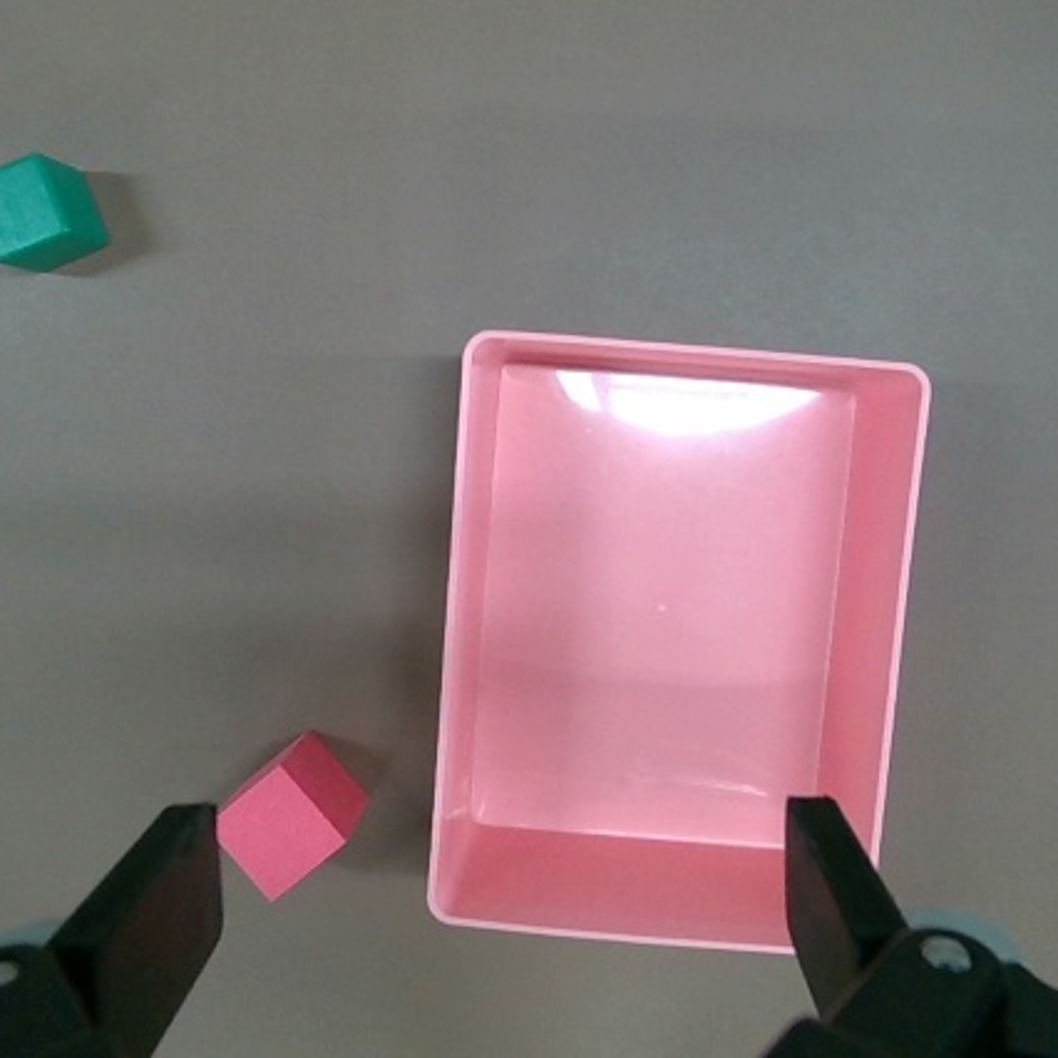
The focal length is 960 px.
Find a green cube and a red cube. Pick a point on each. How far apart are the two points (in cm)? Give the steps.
Green cube: pixel (36, 214), depth ≈ 54.1 cm
Red cube: pixel (289, 815), depth ≈ 55.8 cm
Difference across the image ≈ 37.4 cm
Depth difference = 55.8 - 54.1 = 1.7 cm
Straight-line distance = √(difference across the image² + depth difference²) = √(37.4² + 1.7²) = 37.4 cm
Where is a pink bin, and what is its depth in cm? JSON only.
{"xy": [455, 609], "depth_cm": 51.2}
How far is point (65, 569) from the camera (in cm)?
61.1
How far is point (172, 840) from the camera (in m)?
0.134
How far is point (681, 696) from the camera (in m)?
0.608
